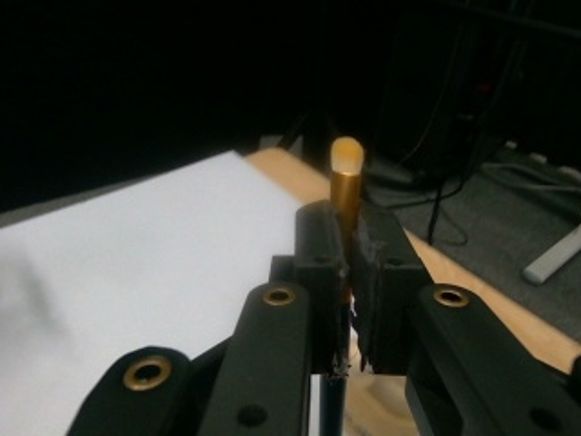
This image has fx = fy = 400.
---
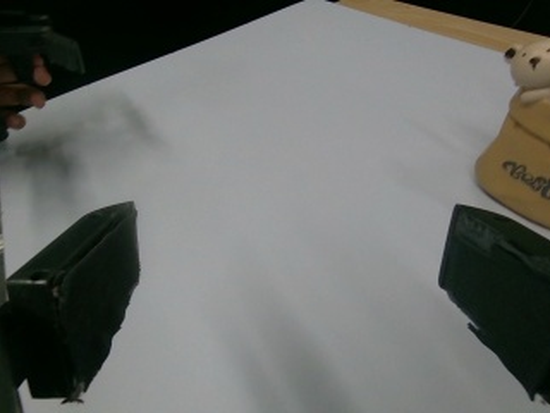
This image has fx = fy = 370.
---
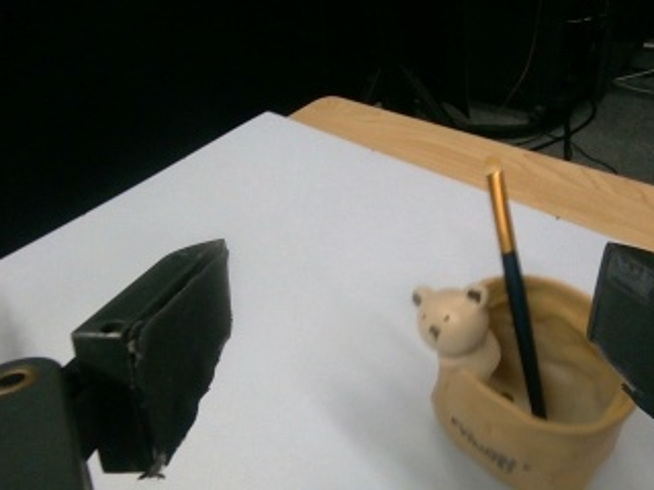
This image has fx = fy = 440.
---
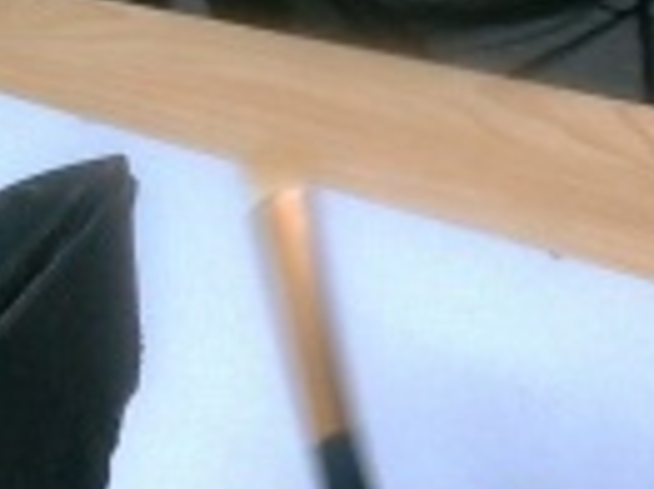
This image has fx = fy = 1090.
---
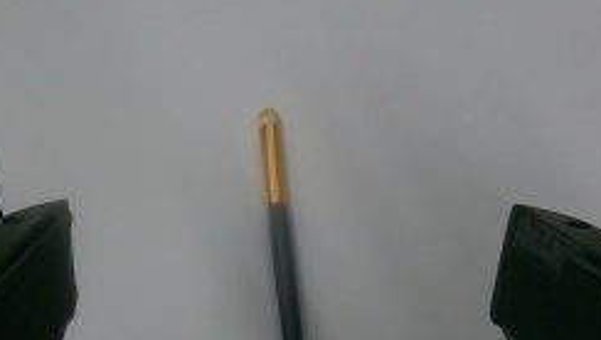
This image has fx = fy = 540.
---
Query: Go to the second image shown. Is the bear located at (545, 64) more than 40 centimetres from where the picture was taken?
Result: no
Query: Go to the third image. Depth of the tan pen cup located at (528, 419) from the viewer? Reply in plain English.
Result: The distance between the lens and the tan pen cup located at (528, 419) is 15.0 centimetres.
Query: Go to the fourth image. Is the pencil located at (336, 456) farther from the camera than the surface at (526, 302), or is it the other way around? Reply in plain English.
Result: Between the pencil located at (336, 456) and the surface at (526, 302), the more distant from the lens is the surface at (526, 302).
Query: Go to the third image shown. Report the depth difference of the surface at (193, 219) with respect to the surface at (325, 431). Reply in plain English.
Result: The surface at (193, 219) is farther from the camera than the surface at (325, 431) by 19.5 centimetres.
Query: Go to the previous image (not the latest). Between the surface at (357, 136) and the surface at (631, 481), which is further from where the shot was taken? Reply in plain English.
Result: Seen from the camera, of the surface at (631, 481) and the surface at (357, 136) the further one is the surface at (357, 136).
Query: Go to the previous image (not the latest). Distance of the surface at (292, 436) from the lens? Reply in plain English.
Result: The surface at (292, 436) sits 28.1 centimetres from the camera.
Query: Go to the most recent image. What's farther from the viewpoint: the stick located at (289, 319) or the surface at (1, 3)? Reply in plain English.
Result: Measured from the camera, the farther of the stick located at (289, 319) and the surface at (1, 3) is the surface at (1, 3).
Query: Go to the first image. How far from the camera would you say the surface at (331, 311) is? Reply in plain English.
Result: The surface at (331, 311) lies at roughly 7.9 centimetres from the camera.
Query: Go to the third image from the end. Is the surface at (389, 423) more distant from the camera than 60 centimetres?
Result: no
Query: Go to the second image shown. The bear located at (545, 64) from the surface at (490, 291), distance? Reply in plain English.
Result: The vector from the bear located at (545, 64) to the surface at (490, 291) has a length of 16.9 centimetres.
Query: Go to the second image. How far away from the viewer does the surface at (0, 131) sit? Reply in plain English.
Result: The surface at (0, 131) lies at roughly 34.3 centimetres from the camera.
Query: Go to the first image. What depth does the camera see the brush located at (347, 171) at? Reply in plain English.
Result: Along the camera's viewing axis, the brush located at (347, 171) is 9.2 centimetres out.
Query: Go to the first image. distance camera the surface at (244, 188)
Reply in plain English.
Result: The depth at the surface at (244, 188) is 61.6 centimetres.
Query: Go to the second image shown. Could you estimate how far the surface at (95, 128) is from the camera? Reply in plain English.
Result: The surface at (95, 128) sits 40.5 centimetres from the camera.
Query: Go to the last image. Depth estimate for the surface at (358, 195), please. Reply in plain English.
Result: The camera is separated from the surface at (358, 195) by 21.4 centimetres.
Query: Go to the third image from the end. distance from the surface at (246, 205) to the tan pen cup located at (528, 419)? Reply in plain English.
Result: In the real scene, the surface at (246, 205) and the tan pen cup located at (528, 419) are separated by 33.9 centimetres, point to point.
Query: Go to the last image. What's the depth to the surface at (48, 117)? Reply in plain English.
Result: The photo places the surface at (48, 117) at a depth of 23.3 centimetres.
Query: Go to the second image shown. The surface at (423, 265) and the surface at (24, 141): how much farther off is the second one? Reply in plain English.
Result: The surface at (24, 141) is farther from the camera than the surface at (423, 265) by 17.4 centimetres.
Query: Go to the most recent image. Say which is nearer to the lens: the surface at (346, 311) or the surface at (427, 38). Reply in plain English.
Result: When the surface at (346, 311) and the surface at (427, 38) are compared by distance to the camera, the closer is the surface at (346, 311).
